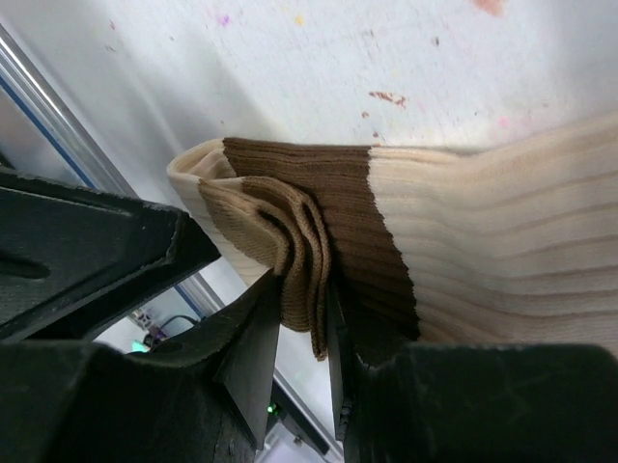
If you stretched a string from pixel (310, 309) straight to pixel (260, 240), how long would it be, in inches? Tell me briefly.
The actual distance between pixel (310, 309) and pixel (260, 240) is close to 1.1 inches.

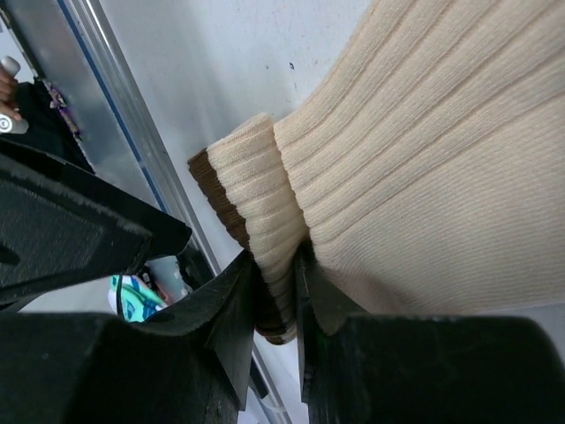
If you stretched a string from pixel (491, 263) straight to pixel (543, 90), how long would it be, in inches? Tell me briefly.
The actual distance between pixel (491, 263) and pixel (543, 90) is close to 1.6 inches.

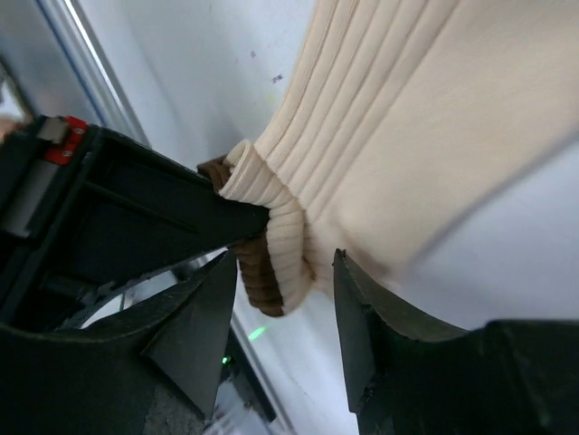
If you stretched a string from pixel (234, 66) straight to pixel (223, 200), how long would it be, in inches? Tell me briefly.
The actual distance between pixel (234, 66) and pixel (223, 200) is close to 2.4 inches.

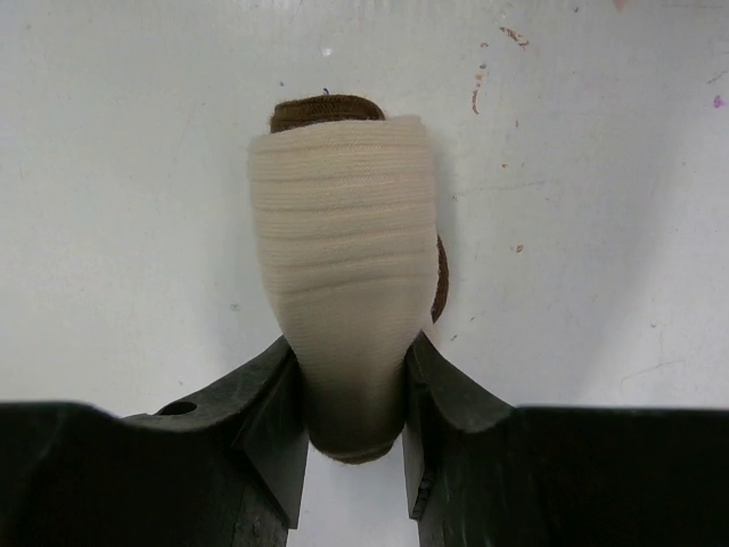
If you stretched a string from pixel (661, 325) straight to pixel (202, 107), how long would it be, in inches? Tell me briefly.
The actual distance between pixel (661, 325) and pixel (202, 107) is close to 6.6 inches.

